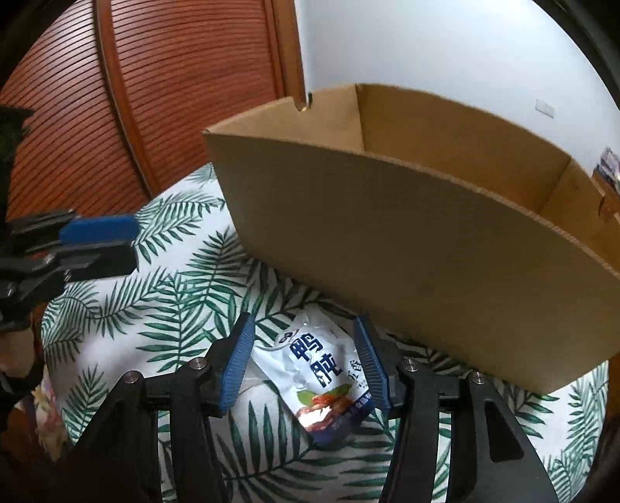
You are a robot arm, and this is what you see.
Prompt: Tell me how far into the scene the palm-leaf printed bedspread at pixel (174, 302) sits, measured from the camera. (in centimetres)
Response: 19.4 centimetres or so.

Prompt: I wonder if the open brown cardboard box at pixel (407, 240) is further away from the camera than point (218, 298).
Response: no

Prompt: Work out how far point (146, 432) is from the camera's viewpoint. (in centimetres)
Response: Maybe 4.6 centimetres.

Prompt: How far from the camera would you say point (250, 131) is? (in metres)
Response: I'd say 0.165 metres.

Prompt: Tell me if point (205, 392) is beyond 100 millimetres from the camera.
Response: no

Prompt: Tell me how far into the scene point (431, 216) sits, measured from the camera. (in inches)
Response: It's roughly 3.1 inches from the lens.

